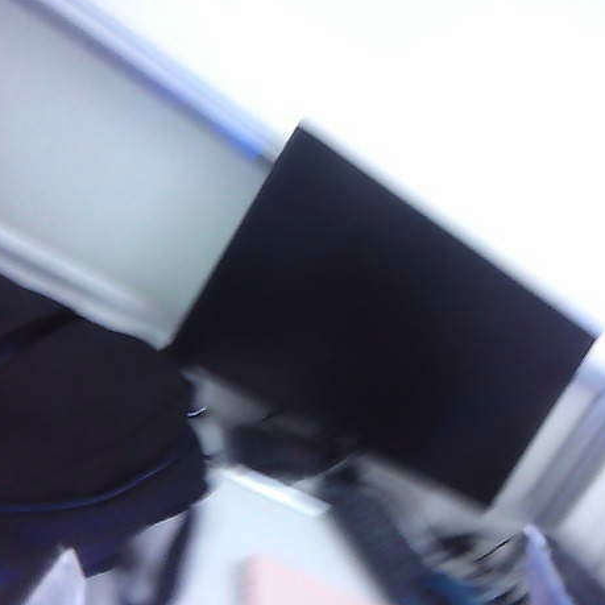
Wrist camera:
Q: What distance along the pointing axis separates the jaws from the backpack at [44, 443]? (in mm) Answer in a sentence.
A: Only counting the approach direction, the backpack at [44, 443] is forward of the fingertip plane by 256 mm.
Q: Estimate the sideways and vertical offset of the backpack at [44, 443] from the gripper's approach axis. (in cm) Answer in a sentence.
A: The sideways and vertical offset from the gripper's axis to the backpack at [44, 443] is 21.2 cm left and 20.3 cm down.
